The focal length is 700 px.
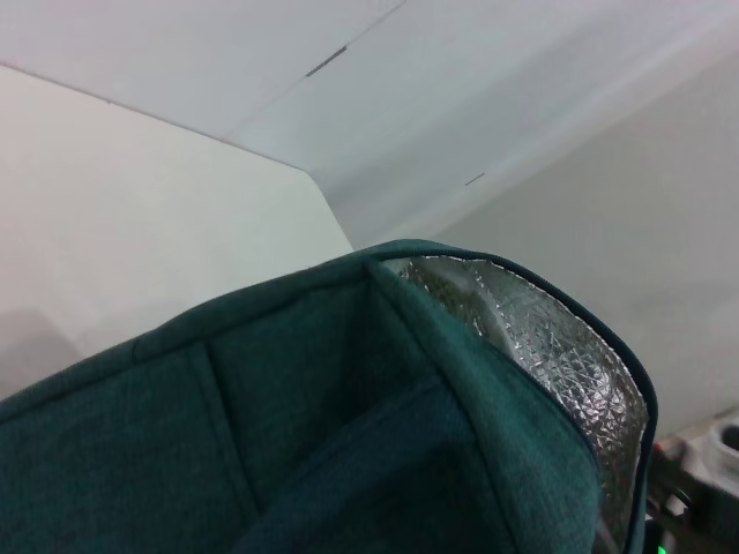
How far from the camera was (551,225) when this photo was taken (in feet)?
4.81

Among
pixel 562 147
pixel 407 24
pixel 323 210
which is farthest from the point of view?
pixel 562 147

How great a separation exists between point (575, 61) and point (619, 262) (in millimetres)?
659

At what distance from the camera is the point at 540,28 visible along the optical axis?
742 millimetres

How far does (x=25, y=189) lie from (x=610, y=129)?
4.077 ft

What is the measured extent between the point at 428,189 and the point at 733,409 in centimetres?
83.5

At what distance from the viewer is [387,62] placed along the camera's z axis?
0.65 m

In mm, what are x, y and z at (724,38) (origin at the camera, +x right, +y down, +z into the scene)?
(591, -395, 1157)

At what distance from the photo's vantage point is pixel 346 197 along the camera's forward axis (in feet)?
3.23

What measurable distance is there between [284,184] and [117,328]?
0.39 metres

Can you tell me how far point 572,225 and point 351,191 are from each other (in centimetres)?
66.3

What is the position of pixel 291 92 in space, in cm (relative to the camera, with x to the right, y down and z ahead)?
(-6.2, -16.4, 61.8)

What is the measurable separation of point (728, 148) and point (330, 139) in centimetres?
95.9

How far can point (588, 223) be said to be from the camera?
1.45 m

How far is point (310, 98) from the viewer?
0.64 meters

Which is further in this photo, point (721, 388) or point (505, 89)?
point (721, 388)

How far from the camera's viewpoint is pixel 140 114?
53.9cm

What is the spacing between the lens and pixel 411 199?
3.783ft

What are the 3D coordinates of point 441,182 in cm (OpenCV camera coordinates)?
(13.0, -15.9, 114.6)

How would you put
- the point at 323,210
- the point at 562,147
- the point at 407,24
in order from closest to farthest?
1. the point at 407,24
2. the point at 323,210
3. the point at 562,147

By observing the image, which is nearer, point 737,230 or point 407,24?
point 407,24

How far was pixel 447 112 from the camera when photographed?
852mm
